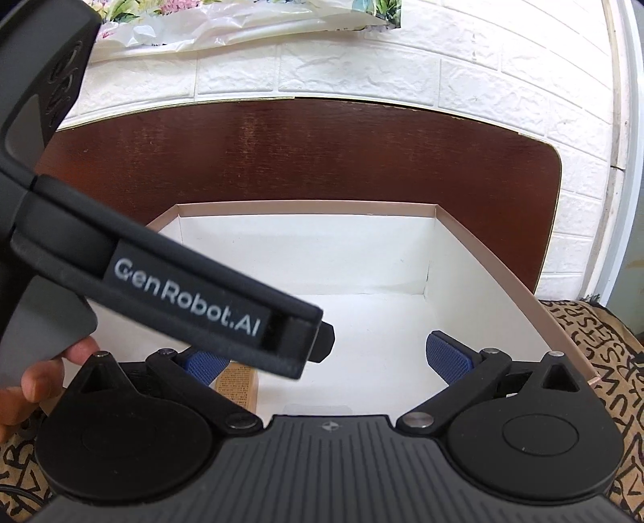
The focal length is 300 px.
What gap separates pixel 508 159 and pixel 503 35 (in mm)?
194

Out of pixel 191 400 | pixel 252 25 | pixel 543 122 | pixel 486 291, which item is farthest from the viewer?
pixel 543 122

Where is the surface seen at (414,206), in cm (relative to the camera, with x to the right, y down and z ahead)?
(9.2, -6.2, 31.6)

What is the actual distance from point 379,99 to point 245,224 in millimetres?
212

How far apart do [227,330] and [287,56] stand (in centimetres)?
33.9

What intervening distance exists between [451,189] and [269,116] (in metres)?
0.217

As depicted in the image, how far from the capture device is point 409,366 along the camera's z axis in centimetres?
26.2

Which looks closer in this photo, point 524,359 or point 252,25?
point 524,359

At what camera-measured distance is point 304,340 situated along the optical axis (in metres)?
0.072

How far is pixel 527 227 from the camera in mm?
340

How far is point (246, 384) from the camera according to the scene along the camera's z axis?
8.34 inches

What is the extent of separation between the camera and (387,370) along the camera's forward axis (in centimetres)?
25.8

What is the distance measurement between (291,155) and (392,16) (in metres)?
0.192

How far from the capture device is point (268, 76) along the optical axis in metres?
0.295

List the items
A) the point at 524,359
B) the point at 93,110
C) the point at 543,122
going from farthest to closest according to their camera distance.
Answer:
the point at 543,122 > the point at 93,110 > the point at 524,359

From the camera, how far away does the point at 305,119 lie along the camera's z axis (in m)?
0.289

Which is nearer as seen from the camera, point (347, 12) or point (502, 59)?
point (347, 12)

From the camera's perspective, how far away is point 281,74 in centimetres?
29.5

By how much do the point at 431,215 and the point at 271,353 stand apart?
0.289 metres

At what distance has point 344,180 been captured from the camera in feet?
1.036

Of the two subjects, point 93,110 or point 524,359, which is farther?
point 93,110

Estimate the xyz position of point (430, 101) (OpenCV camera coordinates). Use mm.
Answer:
(124, -198, 317)

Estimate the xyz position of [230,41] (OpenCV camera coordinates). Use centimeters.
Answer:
(-11.2, -24.8, 25.5)
